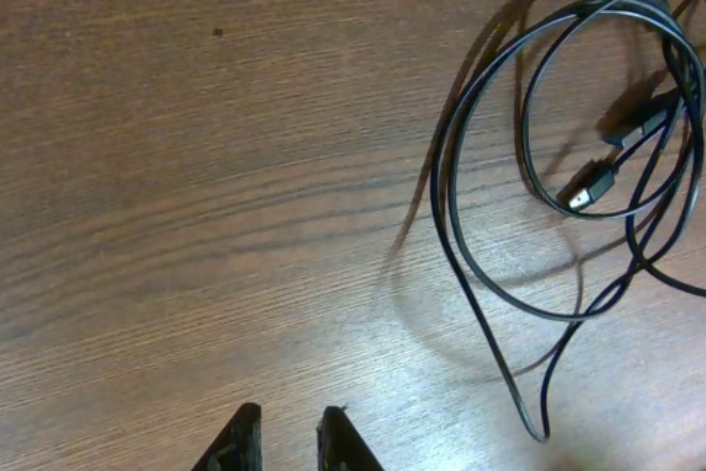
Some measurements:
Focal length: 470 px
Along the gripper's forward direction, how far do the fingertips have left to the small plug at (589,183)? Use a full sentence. The small plug at (589,183) lies ahead of the gripper tips, along the gripper axis, by 18.3 centimeters.
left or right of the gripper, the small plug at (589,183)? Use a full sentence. Compared with the jaws, the small plug at (589,183) is off to the right.
